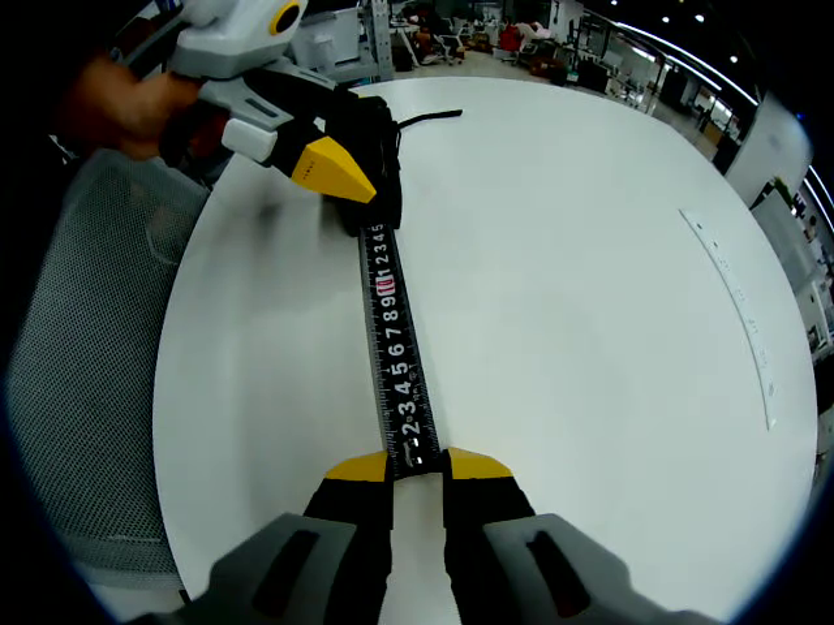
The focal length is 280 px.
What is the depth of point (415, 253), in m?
0.177
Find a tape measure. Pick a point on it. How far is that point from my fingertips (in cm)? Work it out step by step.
Where the fingertips would meet: pixel (428, 448), depth: about 12.5 cm
Tape measure: pixel (409, 432), depth: about 11.4 cm
Forward = object depth - fingertip depth = 11.4 - 12.5 = -1.1 cm
Right of the fingertips: about -0.9 cm
Down from the fingertips: about -1.3 cm
Straight-line distance = sqrt(forward^2 + right^2 + down^2) = sqrt((-1.1)^2 + (-0.9)^2 + (-1.3)^2) = 1.9 cm
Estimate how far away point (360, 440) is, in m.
0.129
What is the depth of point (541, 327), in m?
0.151
